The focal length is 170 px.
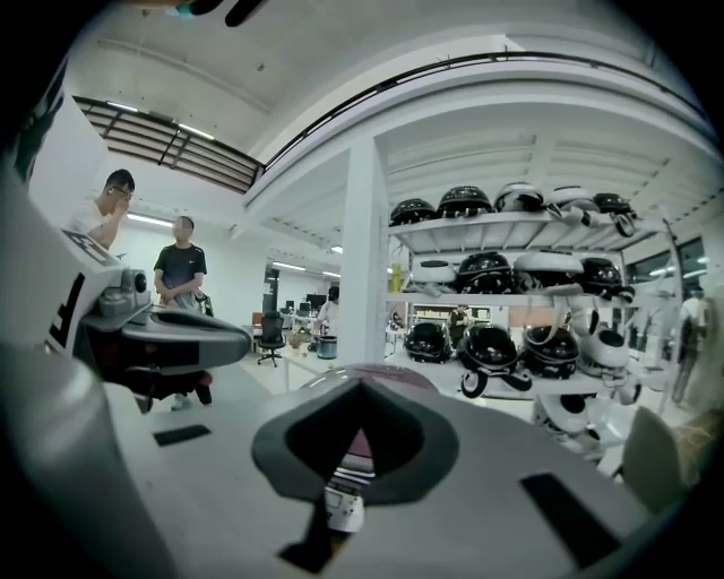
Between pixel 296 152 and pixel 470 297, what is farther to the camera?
pixel 296 152

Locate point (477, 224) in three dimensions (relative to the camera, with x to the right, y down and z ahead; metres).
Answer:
(0.603, -0.356, 0.762)

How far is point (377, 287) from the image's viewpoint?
1042mm

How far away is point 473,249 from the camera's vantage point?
4.005 feet

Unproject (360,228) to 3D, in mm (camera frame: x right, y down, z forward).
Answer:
(-15, -392, 1019)

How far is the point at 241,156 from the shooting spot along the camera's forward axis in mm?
2304

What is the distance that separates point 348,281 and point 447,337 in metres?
0.766

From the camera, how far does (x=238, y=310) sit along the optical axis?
3.480 metres

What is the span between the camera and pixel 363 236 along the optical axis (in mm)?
1001

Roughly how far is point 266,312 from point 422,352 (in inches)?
146.22

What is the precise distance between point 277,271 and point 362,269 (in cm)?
529.7

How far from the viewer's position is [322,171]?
1.432m

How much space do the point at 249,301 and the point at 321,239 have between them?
232.4 cm

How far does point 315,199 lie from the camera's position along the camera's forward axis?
2.314 meters

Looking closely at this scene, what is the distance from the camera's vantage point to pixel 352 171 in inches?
43.58

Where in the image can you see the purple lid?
(359, 443)

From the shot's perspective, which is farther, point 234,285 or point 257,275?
point 257,275

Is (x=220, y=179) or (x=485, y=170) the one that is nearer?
(x=485, y=170)
